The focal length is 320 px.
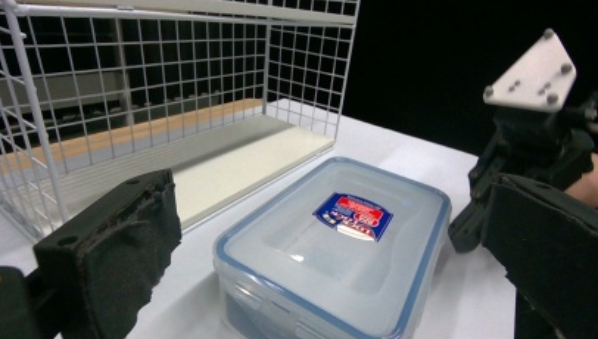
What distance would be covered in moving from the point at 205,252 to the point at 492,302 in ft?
0.816

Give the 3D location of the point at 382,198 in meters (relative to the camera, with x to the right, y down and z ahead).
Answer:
(0.070, 0.024, 0.270)

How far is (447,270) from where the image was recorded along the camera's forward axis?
0.294 m

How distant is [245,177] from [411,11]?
59.8cm

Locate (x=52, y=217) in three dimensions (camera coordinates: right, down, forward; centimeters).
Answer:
(-21.6, 4.2, 27.8)

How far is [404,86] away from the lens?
2.568ft

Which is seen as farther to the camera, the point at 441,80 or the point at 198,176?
the point at 441,80

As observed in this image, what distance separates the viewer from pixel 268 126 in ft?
1.811

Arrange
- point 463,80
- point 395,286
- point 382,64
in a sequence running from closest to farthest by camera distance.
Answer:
point 395,286 < point 463,80 < point 382,64

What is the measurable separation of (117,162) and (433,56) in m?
0.675

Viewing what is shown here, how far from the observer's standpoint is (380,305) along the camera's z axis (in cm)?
17.0

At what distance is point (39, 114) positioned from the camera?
181 millimetres

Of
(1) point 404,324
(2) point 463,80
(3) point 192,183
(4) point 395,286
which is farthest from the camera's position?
(2) point 463,80

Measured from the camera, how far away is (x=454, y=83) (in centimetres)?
71.8

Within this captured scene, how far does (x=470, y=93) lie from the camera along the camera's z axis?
2.311 ft

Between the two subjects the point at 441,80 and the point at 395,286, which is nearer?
the point at 395,286

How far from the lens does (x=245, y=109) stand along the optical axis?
2.158ft

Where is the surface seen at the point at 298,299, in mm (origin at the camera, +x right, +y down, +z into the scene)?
(0, 69, 168)

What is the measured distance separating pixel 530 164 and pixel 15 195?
0.465m

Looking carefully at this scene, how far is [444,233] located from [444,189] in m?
0.221

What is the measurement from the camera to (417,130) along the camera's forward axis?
0.795 metres

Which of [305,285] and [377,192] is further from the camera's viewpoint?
[377,192]

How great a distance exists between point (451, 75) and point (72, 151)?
728 mm
